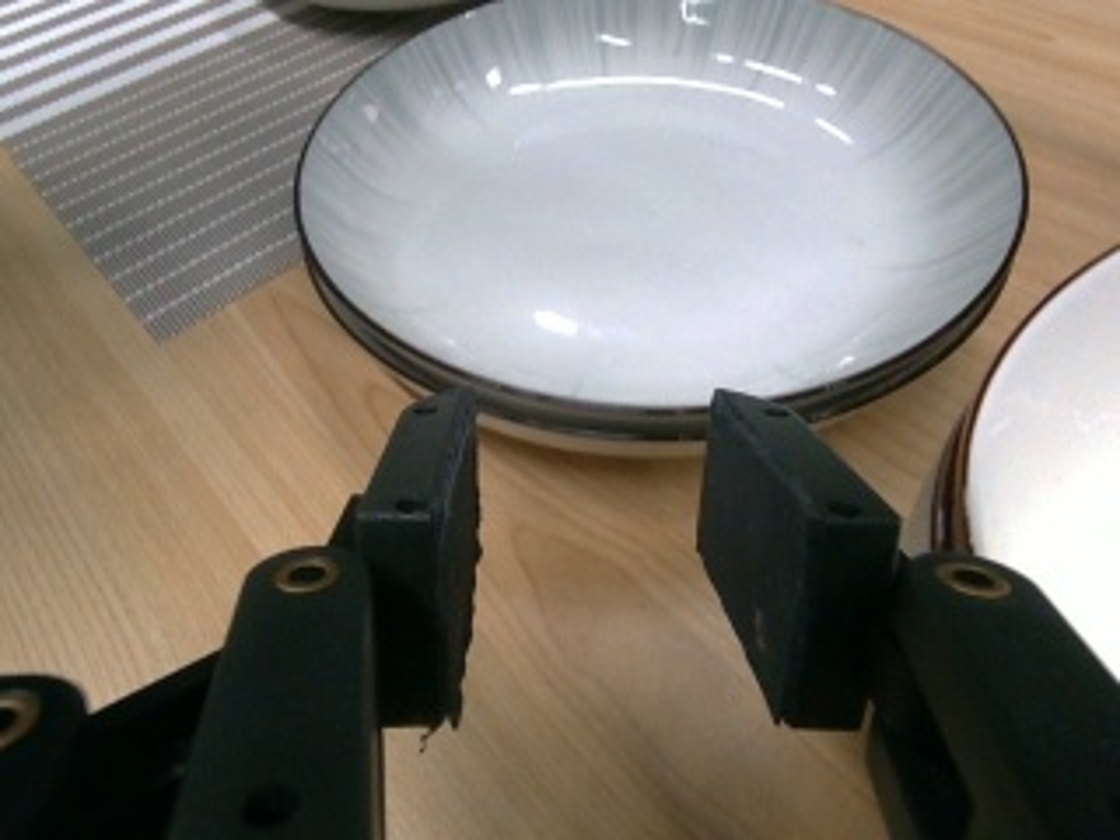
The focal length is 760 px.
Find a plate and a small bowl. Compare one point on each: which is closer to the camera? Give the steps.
Plate: pixel (656, 201), depth: about 22.4 cm
Small bowl: pixel (1093, 488), depth: about 10.1 cm
Depths: 10.1 < 22.4
Closer to the camera: small bowl
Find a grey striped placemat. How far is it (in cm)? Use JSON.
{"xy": [148, 103], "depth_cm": 30.3}
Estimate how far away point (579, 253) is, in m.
0.213
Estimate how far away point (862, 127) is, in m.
0.219
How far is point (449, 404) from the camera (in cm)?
10.1
